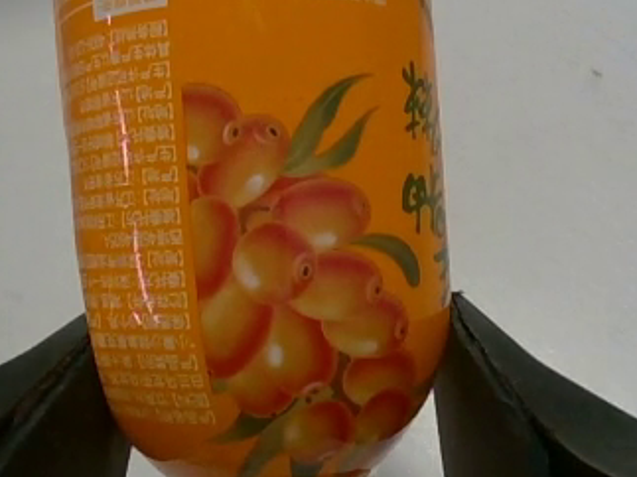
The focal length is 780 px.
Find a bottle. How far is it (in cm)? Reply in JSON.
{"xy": [247, 24], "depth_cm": 10.4}
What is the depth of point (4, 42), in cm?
47.9
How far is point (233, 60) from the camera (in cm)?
10.4
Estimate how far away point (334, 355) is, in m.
0.109
